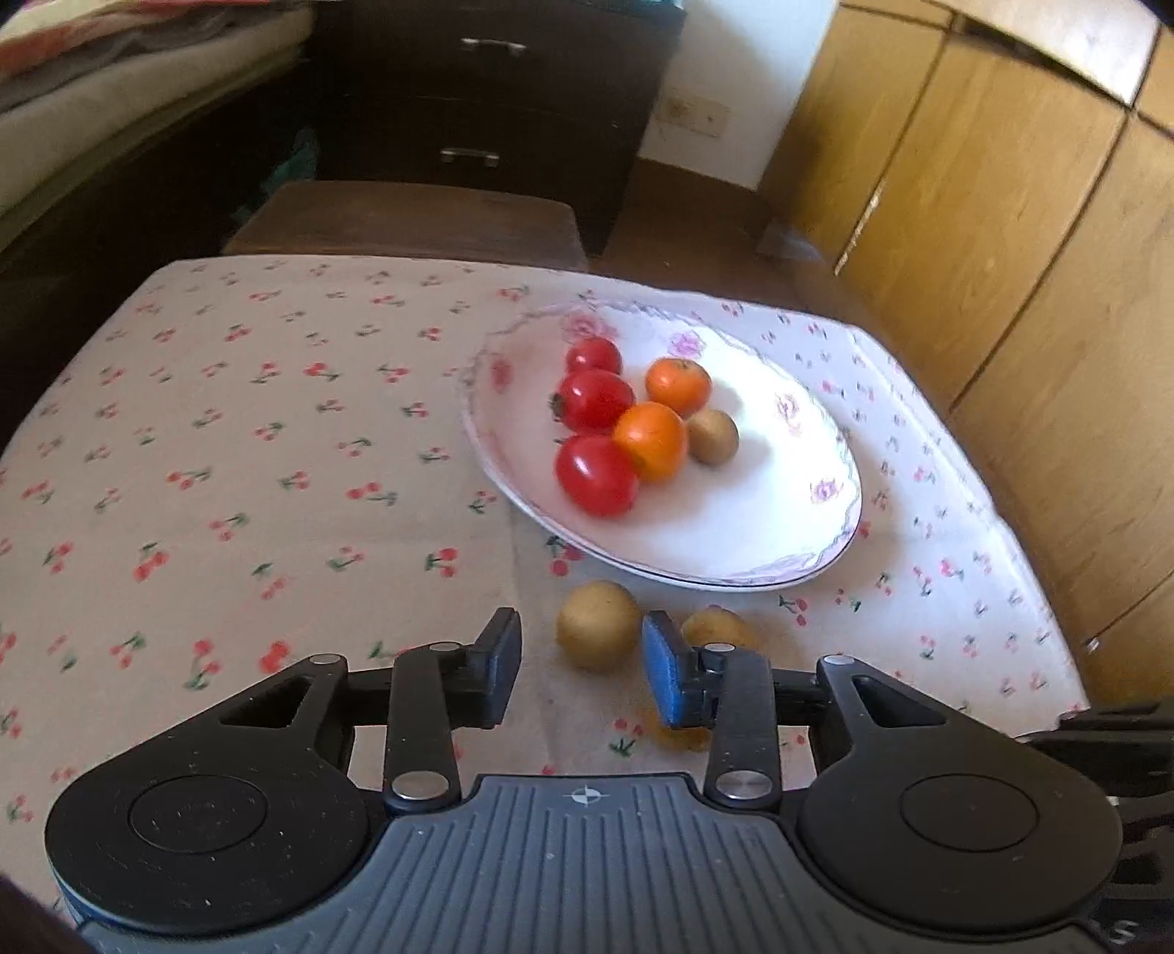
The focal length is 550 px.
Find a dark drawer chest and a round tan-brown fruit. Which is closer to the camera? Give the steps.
Dark drawer chest: at (532, 97), depth: about 69.6 cm
Round tan-brown fruit: at (596, 630), depth: about 17.1 cm
Compare the depths: 17.1 < 69.6
Answer: round tan-brown fruit
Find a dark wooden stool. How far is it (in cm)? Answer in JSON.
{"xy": [405, 220], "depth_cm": 37.4}
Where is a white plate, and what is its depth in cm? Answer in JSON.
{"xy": [764, 521], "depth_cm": 23.9}
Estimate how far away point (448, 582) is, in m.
0.19
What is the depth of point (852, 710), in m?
0.07
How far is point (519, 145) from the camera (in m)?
0.76
